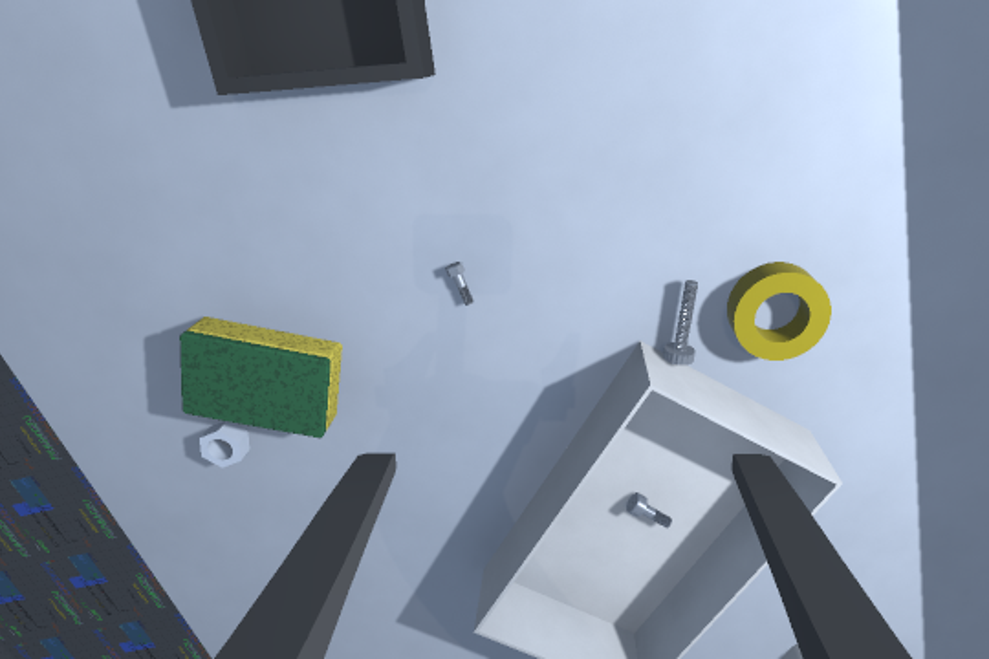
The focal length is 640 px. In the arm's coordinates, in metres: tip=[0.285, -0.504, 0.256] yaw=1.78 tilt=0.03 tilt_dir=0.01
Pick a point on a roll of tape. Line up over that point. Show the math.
Roll of tape: pixel (784, 335)
Where the gripper would land: (566, 195)
Offset right in the picture ≈ 0.132 m
Offset up in the picture ≈ -0.082 m
Picture right, in the arm's axes = (cos(yaw), sin(yaw)) = (cos(1.78), sin(1.78)) = (-0.208, 0.978)
Picture up, in the arm's axes = (-sin(yaw), cos(yaw)) = (-0.978, -0.208)
Move = offset right × picture right + offset up × picture up = 0.132 × (-0.208, 0.978) + (-0.082) × (-0.978, -0.208) = (0.053, 0.146) m
Target = tip + move = (0.285, -0.504) + (0.053, 0.146) = (0.338, -0.358) m
Distance to move = √(0.053² + 0.146²) = 0.155 m
Lined up before moving (within 0.02 m)? 0.155 ≥ 0.02, so no
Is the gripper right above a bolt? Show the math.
Bolt: pixel (460, 280)
Where the gripper would land: (566, 195)
Offset right in the picture ≈ -0.063 m
Offset up in the picture ≈ -0.050 m
Picture right, in the arm's axes = (cos(yaw), sin(yaw)) = (cos(1.78), sin(1.78)) = (-0.208, 0.978)
Picture up, in the arm's axes = (-sin(yaw), cos(yaw)) = (-0.978, -0.208)
Move = offset right × picture right + offset up × picture up = -0.063 × (-0.208, 0.978) + (-0.050) × (-0.978, -0.208) = (0.062, -0.051) m
Target = tip + move = (0.285, -0.504) + (0.062, -0.051) = (0.347, -0.555) m
Distance to move = √(0.062² + (-0.051)²) = 0.080 m
Lined up (within 0.02 m)? 0.080 ≥ 0.02, so no
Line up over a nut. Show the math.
Nut: pixel (222, 451)
Where the gripper would land: (566, 195)
Offset right in the picture ≈ -0.233 m
Offset up in the picture ≈ -0.173 m
Picture right, in the arm's axes = (cos(yaw), sin(yaw)) = (cos(1.78), sin(1.78)) = (-0.208, 0.978)
Picture up, in the arm's axes = (-sin(yaw), cos(yaw)) = (-0.978, -0.208)
Move = offset right × picture right + offset up × picture up = -0.233 × (-0.208, 0.978) + (-0.173) × (-0.978, -0.208) = (0.218, -0.192) m
Target = tip + move = (0.285, -0.504) + (0.218, -0.192) = (0.503, -0.696) m
Distance to move = √(0.218² + (-0.192)²) = 0.290 m
Lined up before moving (within 0.02 m)? 0.290 ≥ 0.02, so no
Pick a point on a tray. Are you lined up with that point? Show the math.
Tray: pixel (312, 43)
Where the gripper would land: (566, 195)
Offset right in the picture ≈ -0.132 m
Offset up in the picture ≈ 0.079 m
Picture right, in the arm's axes = (cos(yaw), sin(yaw)) = (cos(1.78), sin(1.78)) = (-0.208, 0.978)
Picture up, in the arm's axes = (-sin(yaw), cos(yaw)) = (-0.978, -0.208)
Move = offset right × picture right + offset up × picture up = -0.132 × (-0.208, 0.978) + 0.079 × (-0.978, -0.208) = (-0.050, -0.146) m
Target = tip + move = (0.285, -0.504) + (-0.050, -0.146) = (0.235, -0.650) m
Distance to move = √((-0.050)² + (-0.146)²) = 0.154 m
Lined up (within 0.02 m)? 0.154 ≥ 0.02, so no
